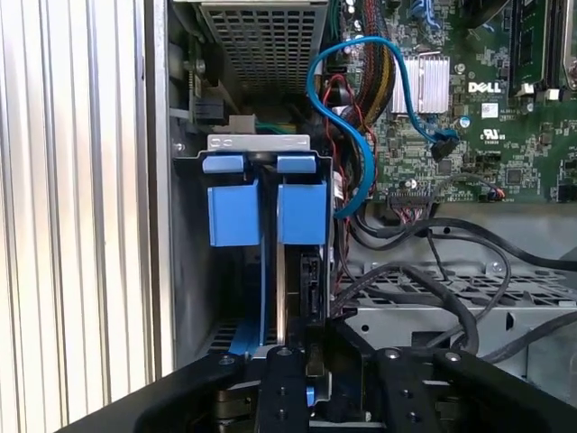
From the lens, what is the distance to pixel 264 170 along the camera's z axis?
0.538ft

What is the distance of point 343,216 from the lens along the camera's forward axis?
213 millimetres

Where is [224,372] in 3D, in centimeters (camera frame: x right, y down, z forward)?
(-1.8, 4.2, 10.0)

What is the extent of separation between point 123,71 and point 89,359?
0.833 feet

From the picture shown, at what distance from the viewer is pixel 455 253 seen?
0.307 metres

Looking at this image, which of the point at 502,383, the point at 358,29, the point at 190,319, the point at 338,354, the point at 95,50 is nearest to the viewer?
the point at 502,383

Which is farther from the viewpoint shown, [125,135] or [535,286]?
[125,135]

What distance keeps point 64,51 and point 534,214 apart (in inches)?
16.76

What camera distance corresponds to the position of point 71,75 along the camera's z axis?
300 millimetres

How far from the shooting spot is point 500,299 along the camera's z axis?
0.232 m

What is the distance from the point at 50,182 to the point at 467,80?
359 mm

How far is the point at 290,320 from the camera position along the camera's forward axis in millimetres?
162

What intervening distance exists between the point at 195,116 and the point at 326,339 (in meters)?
0.116

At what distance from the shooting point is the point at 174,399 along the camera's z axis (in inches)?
3.45

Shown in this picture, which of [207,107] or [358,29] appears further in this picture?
[358,29]

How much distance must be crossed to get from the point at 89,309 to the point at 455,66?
1.218 ft

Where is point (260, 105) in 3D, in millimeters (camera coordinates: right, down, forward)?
(-22, -92, 282)

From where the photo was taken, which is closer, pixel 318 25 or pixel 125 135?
pixel 318 25

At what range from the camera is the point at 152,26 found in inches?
5.44

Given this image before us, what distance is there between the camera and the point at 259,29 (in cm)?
16.3

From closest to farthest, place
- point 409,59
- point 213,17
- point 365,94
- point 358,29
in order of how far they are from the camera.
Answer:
point 213,17 < point 365,94 < point 358,29 < point 409,59

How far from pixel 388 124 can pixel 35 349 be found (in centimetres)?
36.2

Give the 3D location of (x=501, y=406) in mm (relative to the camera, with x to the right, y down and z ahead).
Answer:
(52, 45, 86)
